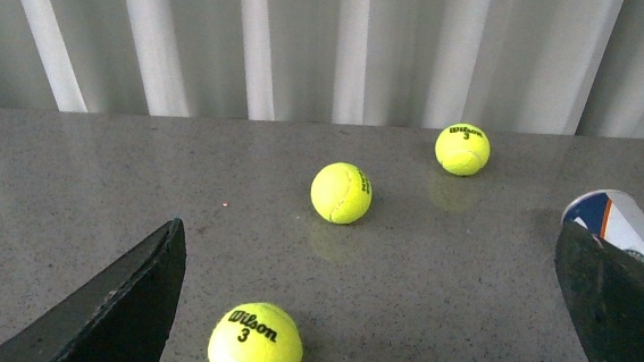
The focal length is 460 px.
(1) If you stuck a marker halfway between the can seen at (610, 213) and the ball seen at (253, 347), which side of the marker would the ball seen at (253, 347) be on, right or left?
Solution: left
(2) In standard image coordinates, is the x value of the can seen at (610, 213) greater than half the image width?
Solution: yes
